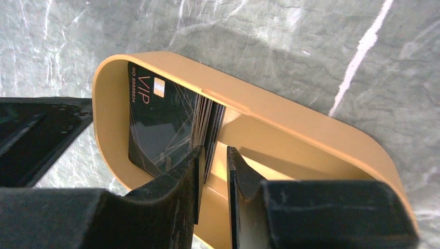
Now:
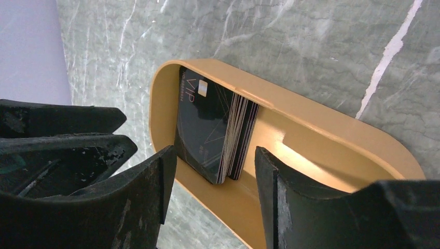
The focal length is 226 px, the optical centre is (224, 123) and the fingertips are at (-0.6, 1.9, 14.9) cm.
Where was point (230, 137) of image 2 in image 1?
[195, 141]
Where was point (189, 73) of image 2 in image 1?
[140, 70]
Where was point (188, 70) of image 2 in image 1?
[139, 67]
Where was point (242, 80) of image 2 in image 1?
[206, 79]
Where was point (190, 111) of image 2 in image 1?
[146, 114]
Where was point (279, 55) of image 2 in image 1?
[245, 47]
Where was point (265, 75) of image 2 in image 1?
[230, 70]
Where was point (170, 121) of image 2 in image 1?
[121, 126]
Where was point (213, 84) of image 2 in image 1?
[172, 84]
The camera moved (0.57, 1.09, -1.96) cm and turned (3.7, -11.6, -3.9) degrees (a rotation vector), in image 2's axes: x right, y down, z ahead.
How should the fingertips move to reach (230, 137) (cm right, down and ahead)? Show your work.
Same point in image 1: (195, 141)
Lens distortion: small
Corrected for the turn = (195, 141) rotated by (-3.7, 11.6, 3.9) degrees = (239, 155)
Disparity in y = 155 - 137 = 18 px
Pixels from centre = 155 - 123 = 32 px
Depth = (focal length * move down - pixels from centre * move ahead) / disparity = (226 * 1.09 - 32 * (-1.96)) / 18 = (246.34 - (-62.72)) / 18 = 309.06 / 18 = 17.2 cm
Right of the camera = (x - centre x) * depth / focal length = (230 - 224) * 17.2 / 226 = 0.5 cm
Down from the camera = (y - centre y) * depth / focal length = (137 - 123) * 17.2 / 226 = 1.1 cm
Offset = (right, down, depth) - fingertips = (0.5, 1.1, 17.2) - (-0.6, 1.9, 14.9) = (1.1, -0.8, 2.3) cm
Between the fingers? no
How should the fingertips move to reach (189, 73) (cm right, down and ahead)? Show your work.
Same point in image 1: (140, 70)
Lens distortion: small, but the point shifts too little to triangulate reliably
Depth by eye ~ 17.0 cm
Right of the camera = (x - centre x) * depth / focal length = (189 - 224) * 17.0 / 226 = -2.6 cm
Down from the camera = (y - centre y) * depth / focal length = (73 - 123) * 17.0 / 226 = -3.8 cm
Offset = (right, down, depth) - fingertips = (-2.6, -3.8, 17.0) - (-0.6, 1.9, 14.9) = (-2.0, -5.7, 2.1) cm
Between the fingers? no
